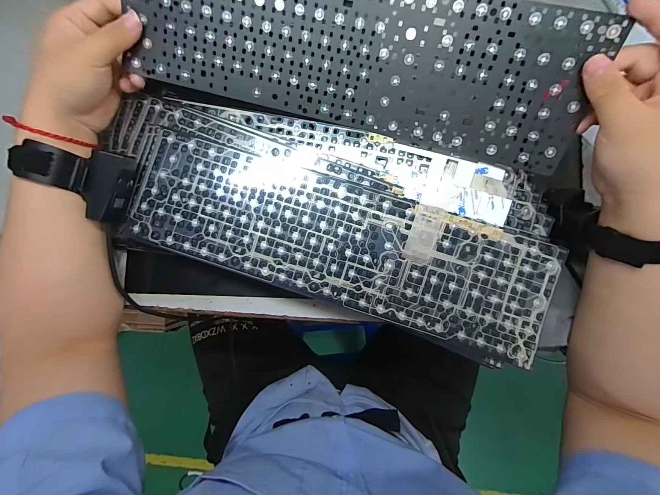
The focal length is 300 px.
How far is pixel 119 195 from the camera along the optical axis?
300 millimetres

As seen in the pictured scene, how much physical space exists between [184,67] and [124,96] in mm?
87

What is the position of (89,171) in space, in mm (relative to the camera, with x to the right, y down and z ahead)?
(-235, -74, 292)

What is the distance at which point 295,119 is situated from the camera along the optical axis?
31.1 centimetres

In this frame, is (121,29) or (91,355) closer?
(121,29)

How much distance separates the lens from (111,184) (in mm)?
293

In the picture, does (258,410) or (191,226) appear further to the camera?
(258,410)

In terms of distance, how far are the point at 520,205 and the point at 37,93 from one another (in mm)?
460

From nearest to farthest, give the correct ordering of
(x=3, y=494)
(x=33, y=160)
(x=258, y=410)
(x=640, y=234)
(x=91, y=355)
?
1. (x=3, y=494)
2. (x=640, y=234)
3. (x=33, y=160)
4. (x=91, y=355)
5. (x=258, y=410)

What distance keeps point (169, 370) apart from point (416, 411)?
3.278 ft

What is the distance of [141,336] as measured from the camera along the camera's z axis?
1089mm

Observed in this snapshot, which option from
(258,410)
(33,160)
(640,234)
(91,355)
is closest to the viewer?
(640,234)

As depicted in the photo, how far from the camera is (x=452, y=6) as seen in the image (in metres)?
0.25

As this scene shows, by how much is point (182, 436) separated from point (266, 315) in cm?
111.0

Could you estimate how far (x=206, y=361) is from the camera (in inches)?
23.56

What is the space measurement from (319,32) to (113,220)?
0.28 metres

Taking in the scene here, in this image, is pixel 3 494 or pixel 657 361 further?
pixel 657 361

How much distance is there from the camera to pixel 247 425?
52.1 centimetres

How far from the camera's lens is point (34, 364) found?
278mm

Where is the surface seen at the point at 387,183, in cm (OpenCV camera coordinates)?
(5.8, -6.5, 30.2)

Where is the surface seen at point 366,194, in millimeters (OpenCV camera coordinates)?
(37, -53, 302)

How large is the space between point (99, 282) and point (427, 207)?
350mm

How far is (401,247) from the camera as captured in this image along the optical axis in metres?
0.30
